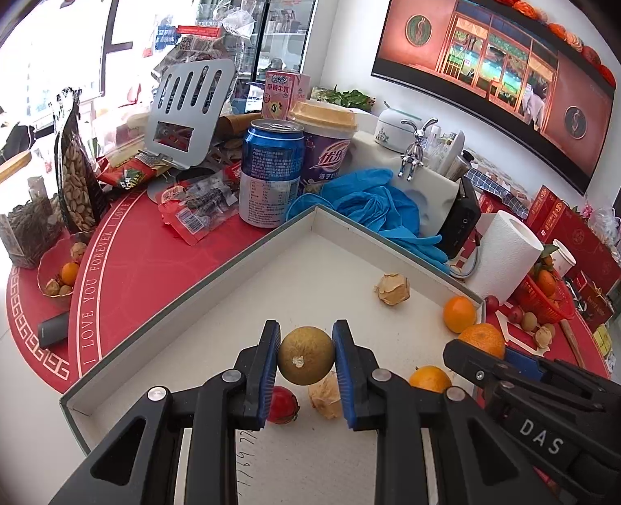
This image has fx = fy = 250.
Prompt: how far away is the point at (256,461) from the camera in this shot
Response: About 10.4 cm.

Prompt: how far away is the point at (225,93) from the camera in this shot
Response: About 20.7 cm.

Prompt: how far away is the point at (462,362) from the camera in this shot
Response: About 11.3 cm.

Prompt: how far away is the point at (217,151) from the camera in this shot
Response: About 28.8 cm.

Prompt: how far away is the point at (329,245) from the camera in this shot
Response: About 26.8 cm.

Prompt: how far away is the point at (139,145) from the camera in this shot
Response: About 29.0 cm.

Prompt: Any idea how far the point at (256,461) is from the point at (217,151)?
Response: About 32.4 cm.

